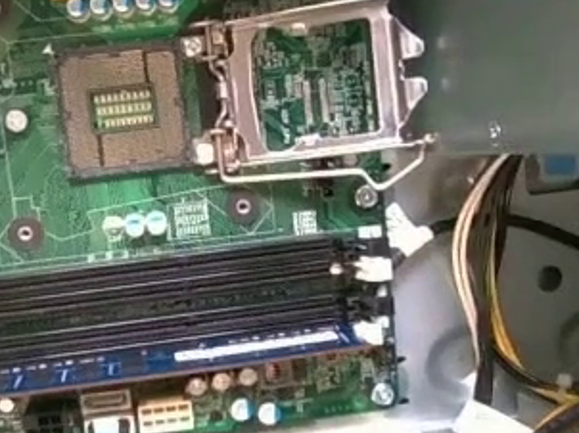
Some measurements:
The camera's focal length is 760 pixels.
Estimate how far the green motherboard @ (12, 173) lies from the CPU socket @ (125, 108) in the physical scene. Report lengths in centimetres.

around 4.4 cm

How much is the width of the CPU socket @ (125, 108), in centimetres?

around 4.0 cm

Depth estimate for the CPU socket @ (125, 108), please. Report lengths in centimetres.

around 25.3 cm

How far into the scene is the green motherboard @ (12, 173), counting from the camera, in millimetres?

around 254 mm

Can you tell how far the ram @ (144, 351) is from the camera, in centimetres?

around 25.5 cm

